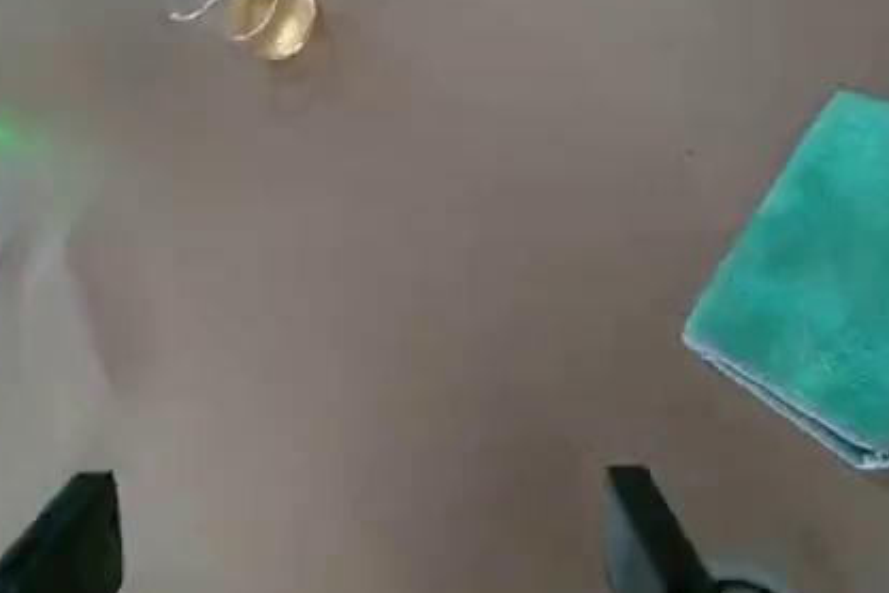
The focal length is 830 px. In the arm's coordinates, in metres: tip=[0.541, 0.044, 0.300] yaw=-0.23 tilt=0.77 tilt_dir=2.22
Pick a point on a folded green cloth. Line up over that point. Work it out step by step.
Folded green cloth: pixel (881, 271)
Going straight down, the gripper lands at: (788, 474)
Gap right in the image ≈ 0.056 m
Gap up in the image ≈ 0.085 m
Image right, in the arm's axes = (cos(yaw), sin(yaw)) = (cos(-0.23), sin(-0.23)) = (0.974, -0.228)
Image up, in the arm's axes = (-sin(yaw), cos(yaw)) = (0.228, 0.974)
Move = gap right × image right + gap up × image up = 0.056 × (0.974, -0.228) + 0.085 × (0.228, 0.974) = (0.074, 0.070) m
Target = tip + move = (0.541, 0.044) + (0.074, 0.070) = (0.615, 0.114) m
Length of the move = √(0.074² + 0.070²) = 0.102 m
Lined up before the move (within 0.02 m)? 0.102 ≥ 0.02, so no
